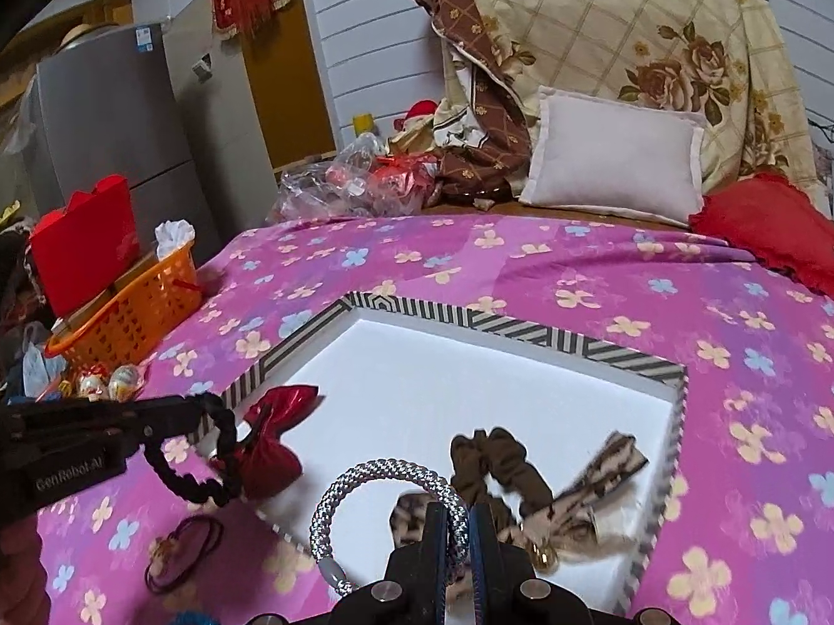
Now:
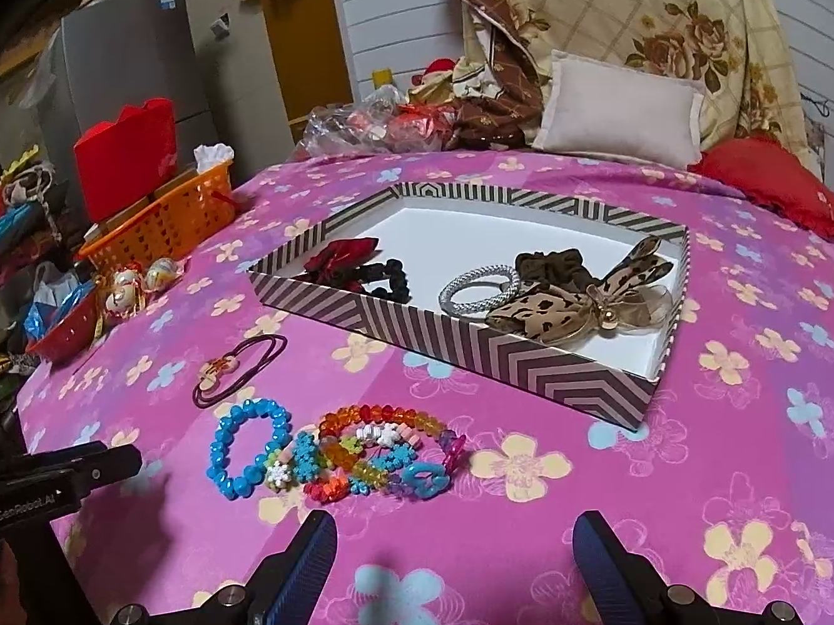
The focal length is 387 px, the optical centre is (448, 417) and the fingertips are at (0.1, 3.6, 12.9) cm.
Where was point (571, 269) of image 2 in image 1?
[512, 472]
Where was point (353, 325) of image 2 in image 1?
[281, 530]
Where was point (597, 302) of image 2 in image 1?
[533, 541]
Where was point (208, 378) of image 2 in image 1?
[156, 561]
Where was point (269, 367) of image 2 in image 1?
[208, 563]
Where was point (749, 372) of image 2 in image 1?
[728, 589]
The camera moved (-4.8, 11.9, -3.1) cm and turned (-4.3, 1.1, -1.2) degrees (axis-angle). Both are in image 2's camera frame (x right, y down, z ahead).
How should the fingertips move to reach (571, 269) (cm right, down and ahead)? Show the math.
Match in image 1: (512, 472)
Lens distortion: too large to triangulate
Estimated depth ~ 25.0 cm
Right of the camera ~ 8.7 cm
Down from the camera ~ -10.5 cm
From the fingertips = (right, down, depth) - fingertips = (8.7, -10.5, 25.0) - (0.1, 3.6, 12.9) = (8.6, -14.1, 12.1) cm
Would the fingertips close on that exact spot? no
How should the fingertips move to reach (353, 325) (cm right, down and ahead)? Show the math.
Match in image 1: (281, 530)
Lens distortion: too large to triangulate
Estimated depth ~ 25.9 cm
Right of the camera ~ -6.6 cm
Down from the camera ~ -6.4 cm
From the fingertips = (right, down, depth) - fingertips = (-6.6, -6.4, 25.9) - (0.1, 3.6, 12.9) = (-6.7, -10.0, 13.0) cm
Would the fingertips close on that exact spot? no
